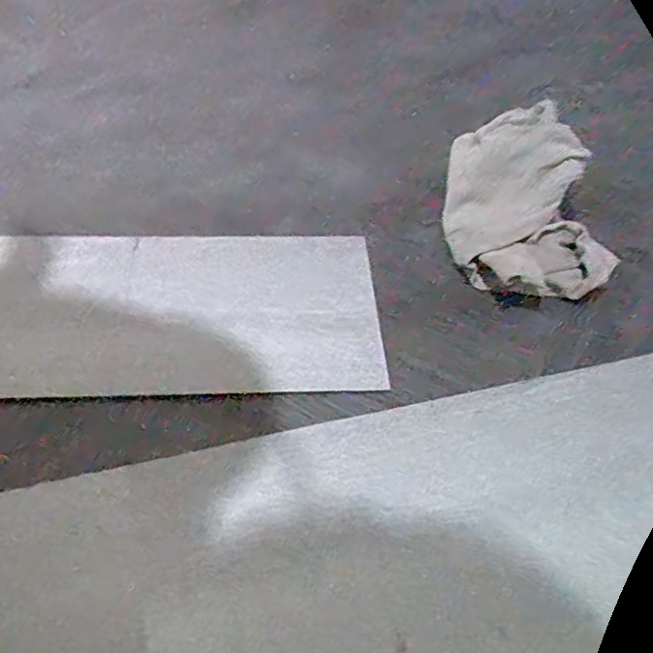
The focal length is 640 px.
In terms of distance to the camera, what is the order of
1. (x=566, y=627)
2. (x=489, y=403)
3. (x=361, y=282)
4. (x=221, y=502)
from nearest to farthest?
(x=566, y=627), (x=221, y=502), (x=489, y=403), (x=361, y=282)

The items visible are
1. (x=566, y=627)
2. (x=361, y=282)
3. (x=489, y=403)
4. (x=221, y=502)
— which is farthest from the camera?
(x=361, y=282)

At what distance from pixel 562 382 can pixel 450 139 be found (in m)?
0.225

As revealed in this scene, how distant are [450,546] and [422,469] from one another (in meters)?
0.049

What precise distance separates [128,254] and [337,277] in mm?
160

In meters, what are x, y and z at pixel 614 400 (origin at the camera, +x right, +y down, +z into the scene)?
(0.189, 0.049, 0.422)

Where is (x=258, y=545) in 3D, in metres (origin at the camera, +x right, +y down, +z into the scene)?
(-0.038, 0.123, 0.362)

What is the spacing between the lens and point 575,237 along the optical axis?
483 mm

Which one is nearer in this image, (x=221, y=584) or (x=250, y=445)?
(x=221, y=584)

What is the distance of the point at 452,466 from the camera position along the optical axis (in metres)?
0.401

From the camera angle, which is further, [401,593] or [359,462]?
[359,462]

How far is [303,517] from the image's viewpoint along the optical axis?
0.374 meters

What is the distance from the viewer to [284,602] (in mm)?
344

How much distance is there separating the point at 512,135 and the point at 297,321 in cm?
23.4

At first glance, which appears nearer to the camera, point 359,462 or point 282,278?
point 359,462

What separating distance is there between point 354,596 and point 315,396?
0.126m

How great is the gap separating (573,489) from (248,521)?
0.195 m

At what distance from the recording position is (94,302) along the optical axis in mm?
459

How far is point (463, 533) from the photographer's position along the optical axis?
1.236ft

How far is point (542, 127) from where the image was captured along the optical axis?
501 mm

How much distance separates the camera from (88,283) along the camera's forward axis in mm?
467

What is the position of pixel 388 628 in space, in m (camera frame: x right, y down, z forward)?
(0.033, 0.160, 0.342)

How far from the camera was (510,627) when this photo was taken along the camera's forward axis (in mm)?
343
